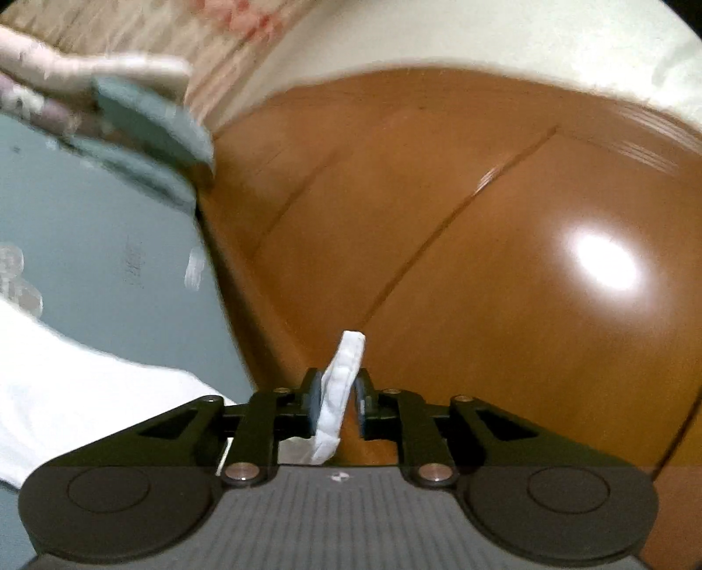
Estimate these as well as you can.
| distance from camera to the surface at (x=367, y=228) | 333 mm |
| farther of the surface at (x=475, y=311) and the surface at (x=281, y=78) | the surface at (x=281, y=78) |
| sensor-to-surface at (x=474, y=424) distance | 73 mm |
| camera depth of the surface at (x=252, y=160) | 680 mm |
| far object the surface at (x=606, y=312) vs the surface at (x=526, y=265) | the surface at (x=526, y=265) |
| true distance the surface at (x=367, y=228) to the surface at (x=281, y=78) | 1789 mm |
